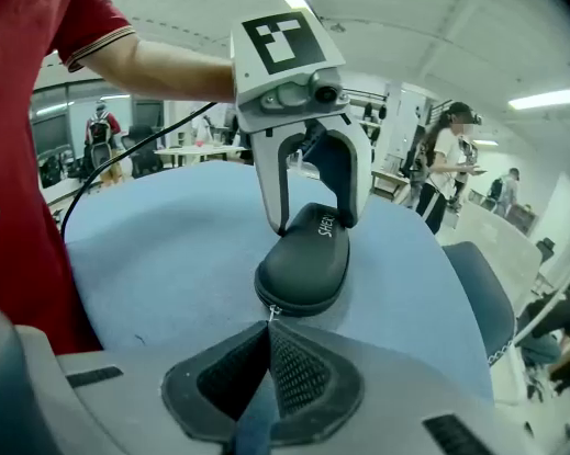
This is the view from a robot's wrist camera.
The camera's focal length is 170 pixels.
### Depth to the spot at pixel [298, 222], please. Measure in cm.
Looks like 15.9 cm.

### Which is the far one, the spot at pixel [371, 135] or the spot at pixel [367, 167]?
The spot at pixel [371, 135], I'd say.

### Does the spot at pixel [343, 169] appear closer to the camera than the spot at pixel [149, 180] in this picture? Write 1 for yes and 0 for no.
1

